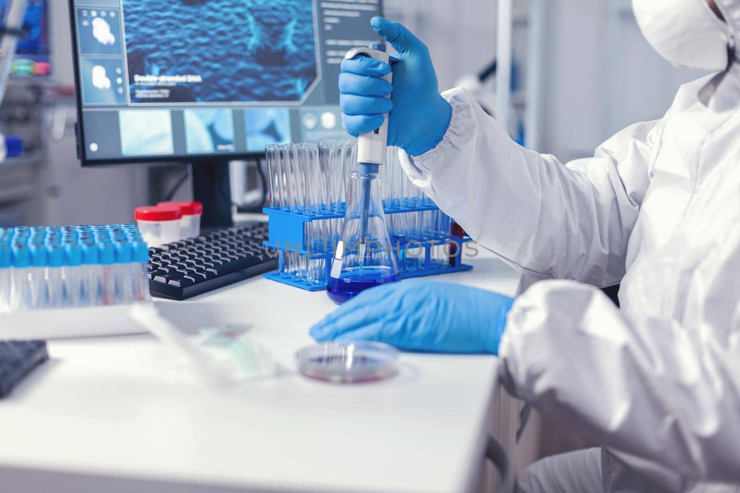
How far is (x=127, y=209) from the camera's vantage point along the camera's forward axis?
2.23m

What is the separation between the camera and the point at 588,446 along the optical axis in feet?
6.40

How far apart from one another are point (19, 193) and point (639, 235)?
361cm

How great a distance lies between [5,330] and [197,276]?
0.29 m

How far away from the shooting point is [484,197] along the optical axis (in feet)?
3.64

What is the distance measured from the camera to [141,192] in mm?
2230

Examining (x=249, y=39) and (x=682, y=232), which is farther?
(x=249, y=39)

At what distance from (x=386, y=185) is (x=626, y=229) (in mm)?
426

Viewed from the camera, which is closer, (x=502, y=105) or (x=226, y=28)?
(x=226, y=28)

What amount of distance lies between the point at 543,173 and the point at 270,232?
475 mm

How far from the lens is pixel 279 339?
777 millimetres

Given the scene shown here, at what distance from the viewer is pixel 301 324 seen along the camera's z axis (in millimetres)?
841

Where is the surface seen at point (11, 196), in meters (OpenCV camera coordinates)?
(-1.96, -0.28, 3.68)

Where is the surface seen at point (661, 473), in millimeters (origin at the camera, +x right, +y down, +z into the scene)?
(343, 268, 792)

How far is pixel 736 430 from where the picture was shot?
634mm

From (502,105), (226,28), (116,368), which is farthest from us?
(502,105)

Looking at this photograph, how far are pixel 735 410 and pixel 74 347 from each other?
2.23 ft

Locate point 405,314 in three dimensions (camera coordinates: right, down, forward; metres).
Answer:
(0.04, 0.07, 0.74)

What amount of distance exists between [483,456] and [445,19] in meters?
3.84

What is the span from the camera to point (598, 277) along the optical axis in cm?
117

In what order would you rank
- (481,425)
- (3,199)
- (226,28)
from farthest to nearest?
(3,199) → (226,28) → (481,425)

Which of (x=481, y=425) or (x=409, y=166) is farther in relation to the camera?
(x=409, y=166)

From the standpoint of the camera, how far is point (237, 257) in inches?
43.3
